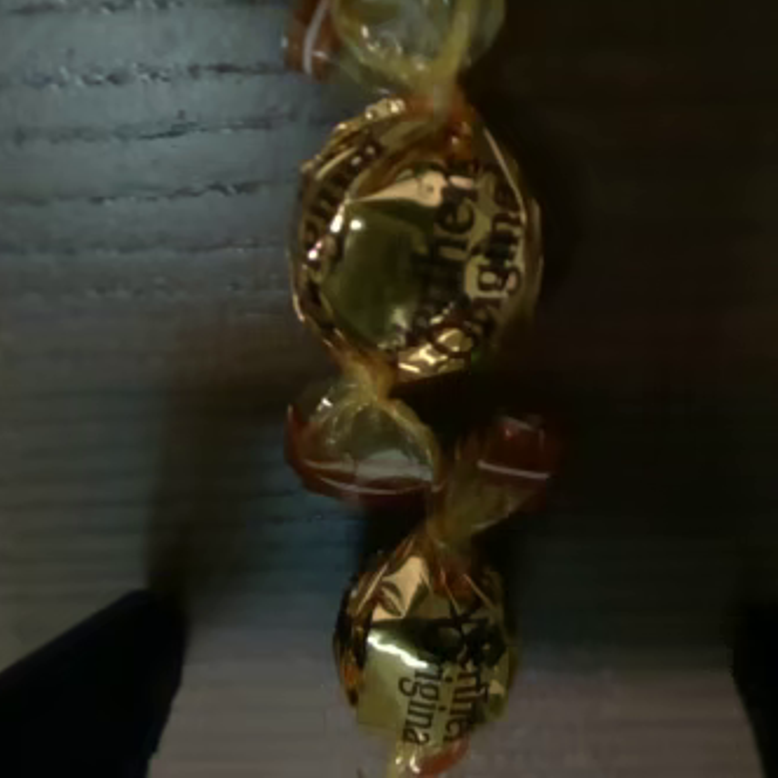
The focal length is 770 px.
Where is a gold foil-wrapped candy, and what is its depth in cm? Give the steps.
Pixel: (427, 652)
Edges: (358, 577), (503, 606)
Size in pixels = sqrt((503 - 358)^2 + (606 - 577)^2) = 148 px
Real size ≈ 1.6 cm
Distance from the camera = focal length * real size / size in pixels = 770 * 1.6 / 148 = 8.3 cm
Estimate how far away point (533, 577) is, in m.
0.10
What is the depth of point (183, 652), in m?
0.10
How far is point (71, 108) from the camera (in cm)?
7.2
